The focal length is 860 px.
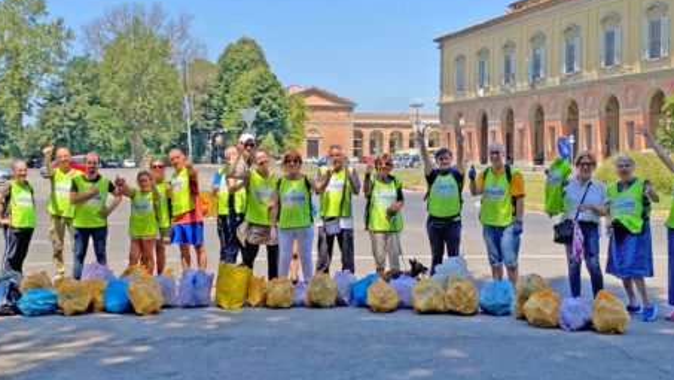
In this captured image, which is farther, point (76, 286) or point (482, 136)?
point (482, 136)

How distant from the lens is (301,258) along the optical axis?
999cm

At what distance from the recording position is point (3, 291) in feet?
29.6

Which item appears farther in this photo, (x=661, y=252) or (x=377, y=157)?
(x=661, y=252)

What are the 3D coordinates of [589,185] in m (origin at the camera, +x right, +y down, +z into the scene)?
(2.68, -0.05, 9.25)

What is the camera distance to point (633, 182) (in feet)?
29.3

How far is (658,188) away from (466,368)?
2391 cm

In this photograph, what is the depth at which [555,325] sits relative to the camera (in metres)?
8.35

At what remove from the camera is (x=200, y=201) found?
11.6m

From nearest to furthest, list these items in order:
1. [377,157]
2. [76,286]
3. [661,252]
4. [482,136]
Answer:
[76,286]
[377,157]
[661,252]
[482,136]

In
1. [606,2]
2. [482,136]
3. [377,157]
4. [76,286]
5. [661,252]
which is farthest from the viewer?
[482,136]

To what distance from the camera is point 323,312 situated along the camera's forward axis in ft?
30.3

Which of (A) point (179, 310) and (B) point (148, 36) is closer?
(A) point (179, 310)

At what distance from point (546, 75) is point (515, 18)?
5862mm

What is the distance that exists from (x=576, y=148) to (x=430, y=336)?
51299 millimetres

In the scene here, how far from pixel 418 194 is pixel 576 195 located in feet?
85.0

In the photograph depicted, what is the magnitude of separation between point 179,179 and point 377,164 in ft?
8.56

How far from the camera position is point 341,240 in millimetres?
10717

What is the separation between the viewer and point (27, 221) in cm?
1053

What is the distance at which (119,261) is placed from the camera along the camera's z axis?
46.1ft

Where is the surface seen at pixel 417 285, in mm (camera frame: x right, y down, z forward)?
(854, 1014, 9220)

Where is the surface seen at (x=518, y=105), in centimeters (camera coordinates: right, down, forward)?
(1342, -627, 6461)

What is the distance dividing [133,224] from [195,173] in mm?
1074
